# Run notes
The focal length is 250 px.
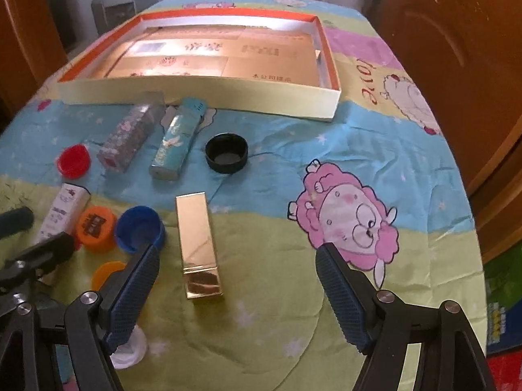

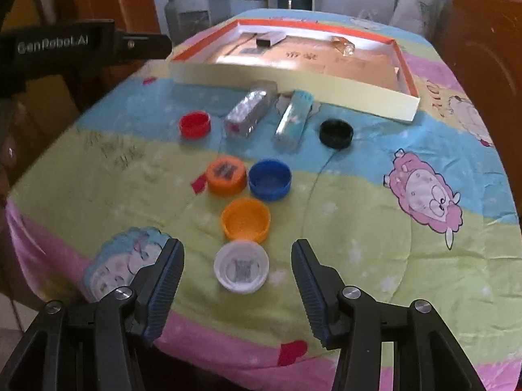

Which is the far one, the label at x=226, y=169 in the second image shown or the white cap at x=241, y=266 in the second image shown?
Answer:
the label
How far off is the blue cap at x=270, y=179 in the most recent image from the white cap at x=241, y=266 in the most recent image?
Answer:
6.9 centimeters
